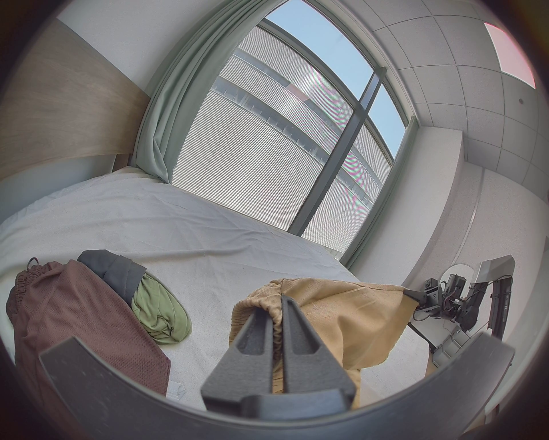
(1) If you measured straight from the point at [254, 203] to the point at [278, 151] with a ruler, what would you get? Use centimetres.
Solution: 51.5 centimetres.
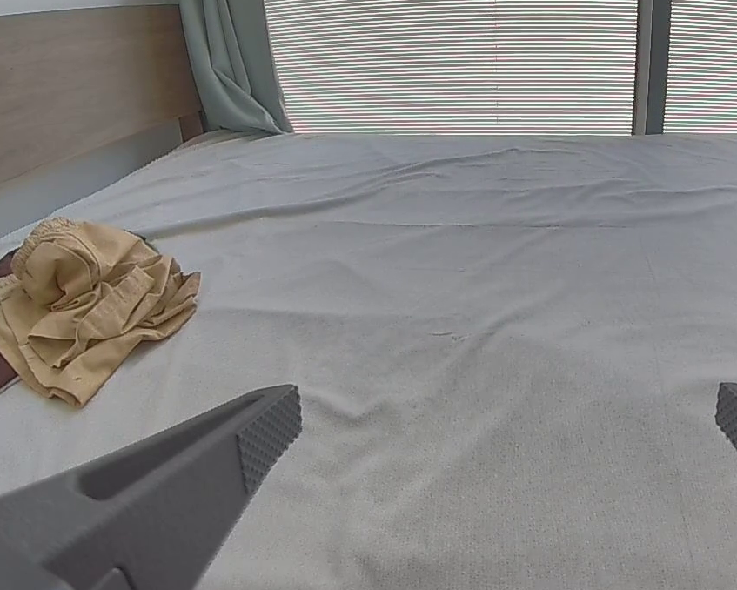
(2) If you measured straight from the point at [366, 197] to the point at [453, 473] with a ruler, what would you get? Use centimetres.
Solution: 68.0 centimetres.
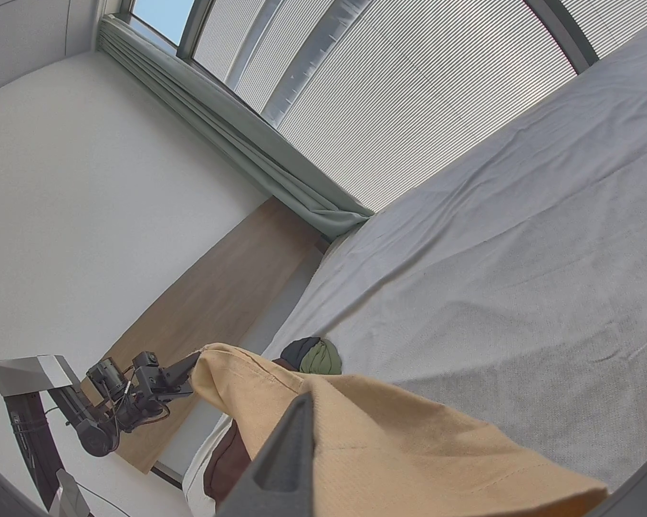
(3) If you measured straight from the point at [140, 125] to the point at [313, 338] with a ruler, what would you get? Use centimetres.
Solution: 162.4 centimetres.
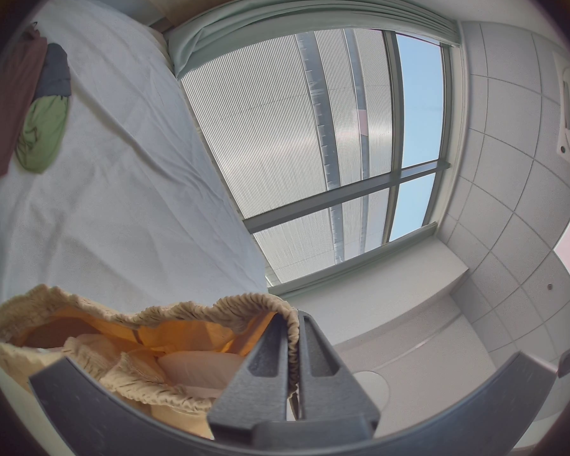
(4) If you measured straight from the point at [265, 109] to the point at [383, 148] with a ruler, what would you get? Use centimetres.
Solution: 116.6 centimetres.
